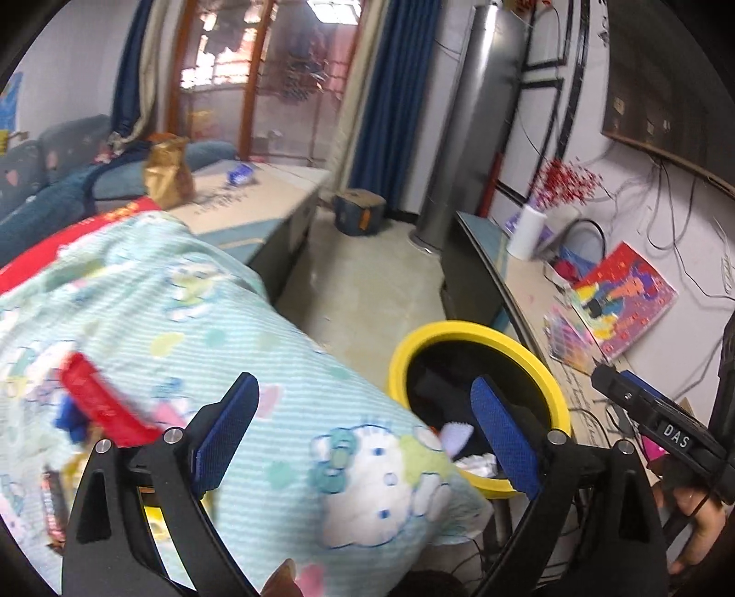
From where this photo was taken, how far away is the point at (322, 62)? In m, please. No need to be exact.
1.63 metres, roughly.
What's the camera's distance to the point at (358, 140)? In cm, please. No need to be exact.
171 centimetres from the camera.
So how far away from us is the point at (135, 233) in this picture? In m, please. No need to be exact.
I'd say 0.33 metres.
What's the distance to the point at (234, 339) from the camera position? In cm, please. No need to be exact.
It's about 24 centimetres away.
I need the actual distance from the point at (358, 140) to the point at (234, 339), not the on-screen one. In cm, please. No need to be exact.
The distance is about 186 centimetres.
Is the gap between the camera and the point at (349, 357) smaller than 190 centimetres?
Yes
